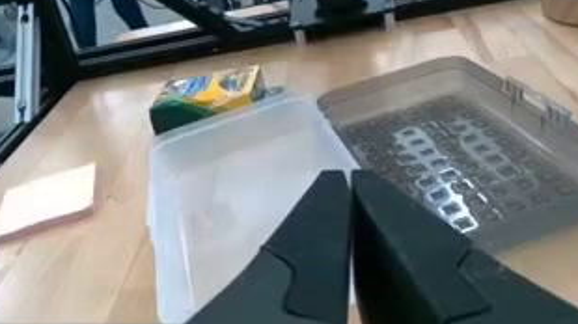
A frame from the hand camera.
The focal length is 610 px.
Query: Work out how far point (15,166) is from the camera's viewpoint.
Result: 22.1 inches
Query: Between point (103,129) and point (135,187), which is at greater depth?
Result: point (103,129)
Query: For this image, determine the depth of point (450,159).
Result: 16.1 inches
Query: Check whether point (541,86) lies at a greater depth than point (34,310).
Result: yes
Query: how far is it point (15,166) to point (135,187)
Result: 6.0 inches
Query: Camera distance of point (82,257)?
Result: 16.2 inches
